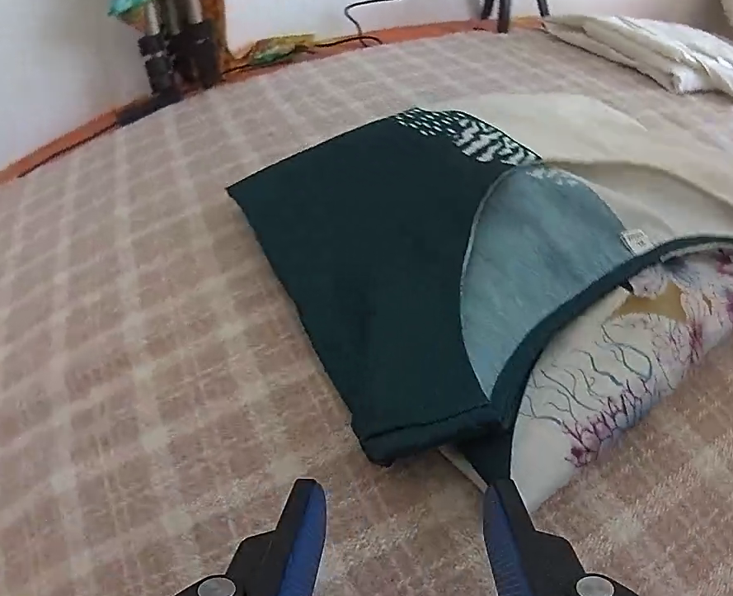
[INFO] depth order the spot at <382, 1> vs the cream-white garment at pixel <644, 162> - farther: The spot at <382, 1>.
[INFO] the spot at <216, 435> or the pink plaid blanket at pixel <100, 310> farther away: The pink plaid blanket at pixel <100, 310>.
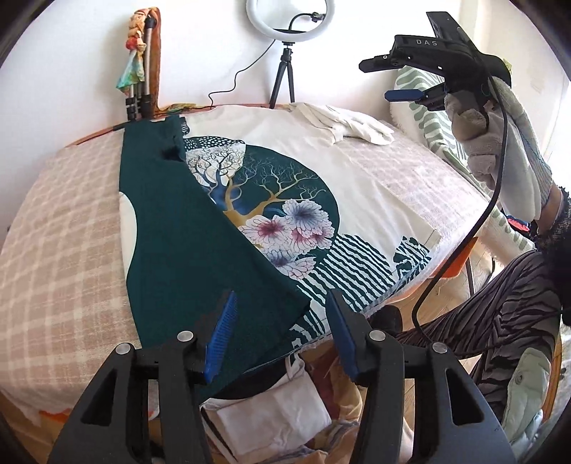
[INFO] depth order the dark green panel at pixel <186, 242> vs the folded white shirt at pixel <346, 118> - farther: The folded white shirt.
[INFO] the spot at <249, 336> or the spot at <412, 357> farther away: The spot at <249, 336>.
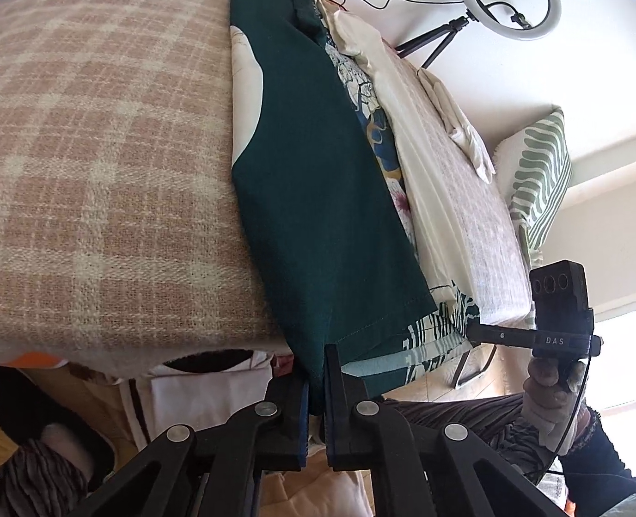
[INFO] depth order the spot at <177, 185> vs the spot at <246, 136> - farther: The spot at <246, 136>.
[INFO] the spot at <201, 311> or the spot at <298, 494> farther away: The spot at <298, 494>.
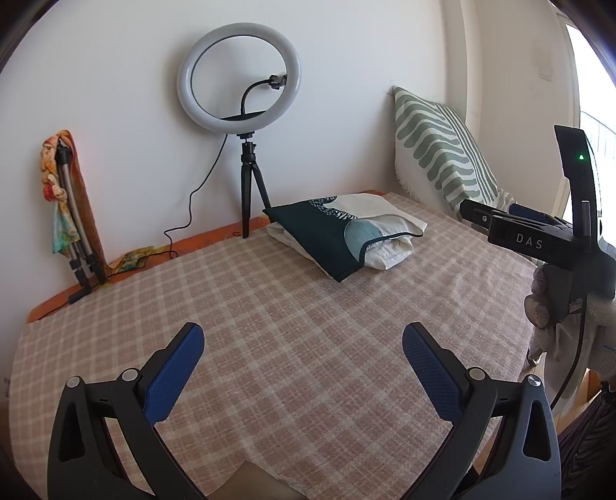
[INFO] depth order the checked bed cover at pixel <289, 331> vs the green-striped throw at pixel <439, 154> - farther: The green-striped throw.
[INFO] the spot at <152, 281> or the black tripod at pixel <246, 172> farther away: The black tripod at pixel <246, 172>.
